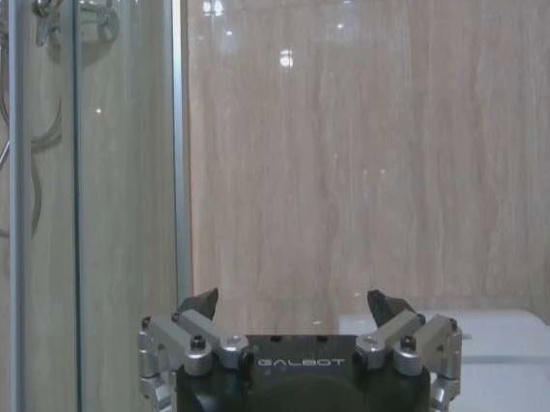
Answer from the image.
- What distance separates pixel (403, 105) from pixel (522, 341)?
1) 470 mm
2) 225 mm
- 1
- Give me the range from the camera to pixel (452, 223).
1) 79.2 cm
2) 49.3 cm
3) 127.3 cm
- 1
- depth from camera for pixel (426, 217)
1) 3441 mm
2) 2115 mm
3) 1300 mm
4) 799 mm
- 4
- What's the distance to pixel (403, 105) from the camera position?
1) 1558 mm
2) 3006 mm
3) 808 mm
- 3
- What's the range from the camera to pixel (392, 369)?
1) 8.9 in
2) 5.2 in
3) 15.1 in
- 2
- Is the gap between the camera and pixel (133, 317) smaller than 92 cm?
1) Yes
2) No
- 1
